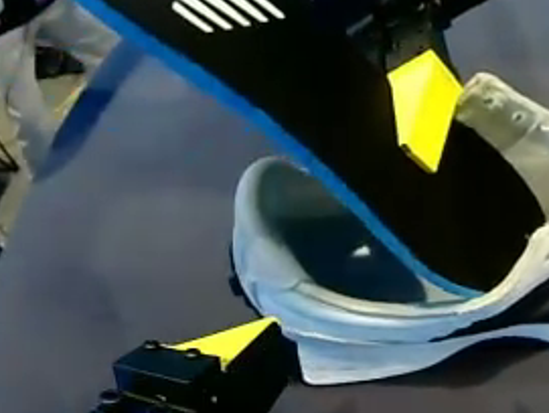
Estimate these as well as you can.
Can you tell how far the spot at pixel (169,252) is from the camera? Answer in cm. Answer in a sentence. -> Seen from the camera, the spot at pixel (169,252) lies at a depth of 31.3cm.
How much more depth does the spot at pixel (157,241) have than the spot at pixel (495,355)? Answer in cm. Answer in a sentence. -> Relative to the camera, the spot at pixel (157,241) is deeper than the spot at pixel (495,355) by 12.1cm.
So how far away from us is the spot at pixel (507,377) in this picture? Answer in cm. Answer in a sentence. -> The z-distance from the camera to the spot at pixel (507,377) is 19.1cm.
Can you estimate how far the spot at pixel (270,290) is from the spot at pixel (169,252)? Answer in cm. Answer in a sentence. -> A straight line from the spot at pixel (169,252) to the spot at pixel (270,290) would be 16.0cm long.
